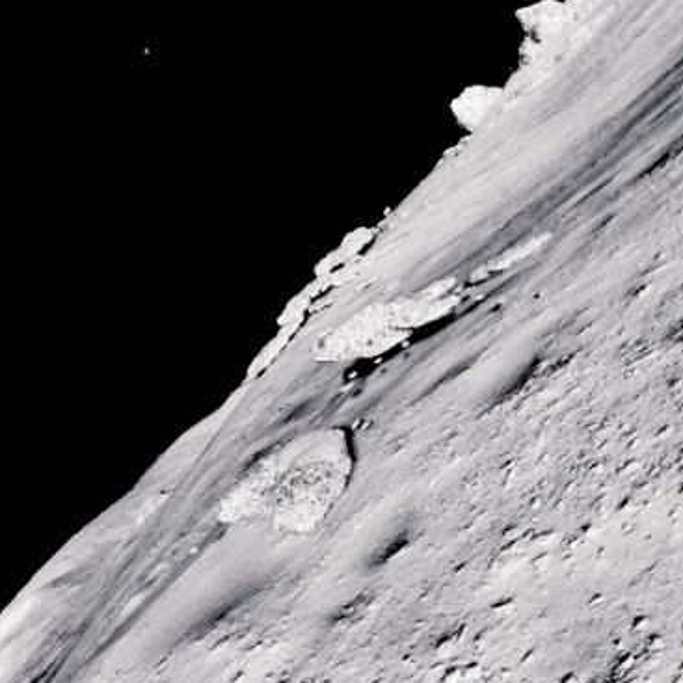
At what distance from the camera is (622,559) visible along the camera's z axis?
5.96 ft

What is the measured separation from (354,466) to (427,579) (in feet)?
6.06

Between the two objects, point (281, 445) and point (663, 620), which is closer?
point (663, 620)

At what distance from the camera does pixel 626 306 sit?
138 inches

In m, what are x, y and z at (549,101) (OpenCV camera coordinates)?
(9.48, -10.73, 27.85)

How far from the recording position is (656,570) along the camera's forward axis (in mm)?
1692

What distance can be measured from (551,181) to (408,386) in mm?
9767

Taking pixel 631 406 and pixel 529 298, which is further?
pixel 529 298

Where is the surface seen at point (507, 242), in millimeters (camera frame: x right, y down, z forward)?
(2522, -1457, 9136)

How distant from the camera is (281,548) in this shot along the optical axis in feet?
12.5

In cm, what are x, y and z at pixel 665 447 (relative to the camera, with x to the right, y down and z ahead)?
(120, 40, 215)

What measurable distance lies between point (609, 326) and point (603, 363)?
0.44 m

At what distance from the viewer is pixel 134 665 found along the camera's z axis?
3.81 metres

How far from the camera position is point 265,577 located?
11.7 ft

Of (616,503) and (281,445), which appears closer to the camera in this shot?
(616,503)

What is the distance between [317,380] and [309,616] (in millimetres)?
7225

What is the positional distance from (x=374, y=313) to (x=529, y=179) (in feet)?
40.3

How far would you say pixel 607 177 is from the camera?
757 cm

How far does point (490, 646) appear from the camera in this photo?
6.10ft

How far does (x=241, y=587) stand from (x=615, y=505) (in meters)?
2.52

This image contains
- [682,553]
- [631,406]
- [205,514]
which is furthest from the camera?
[205,514]

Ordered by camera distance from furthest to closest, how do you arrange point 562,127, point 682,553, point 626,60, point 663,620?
1. point 626,60
2. point 562,127
3. point 682,553
4. point 663,620

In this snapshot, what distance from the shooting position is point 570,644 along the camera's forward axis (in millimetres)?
1659
